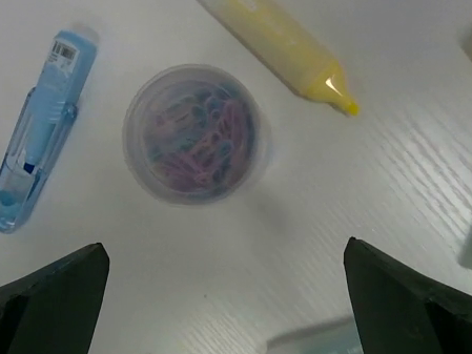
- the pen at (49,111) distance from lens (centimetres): 21.8
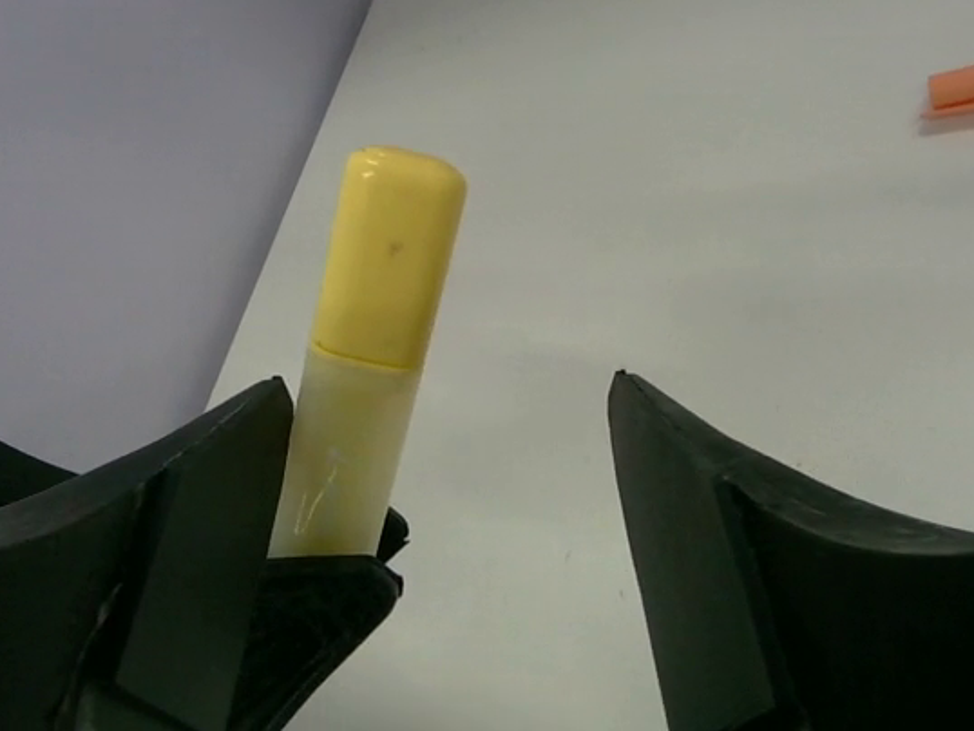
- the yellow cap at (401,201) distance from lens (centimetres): 13.4
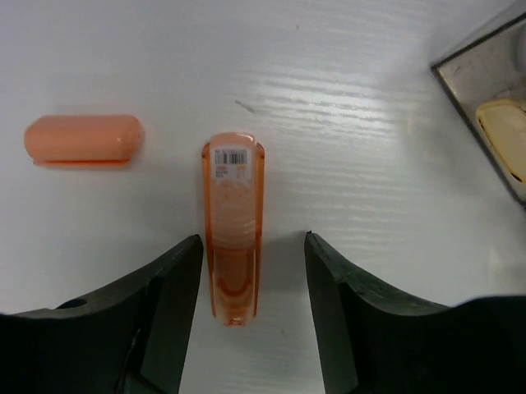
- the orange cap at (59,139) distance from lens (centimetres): 12.5
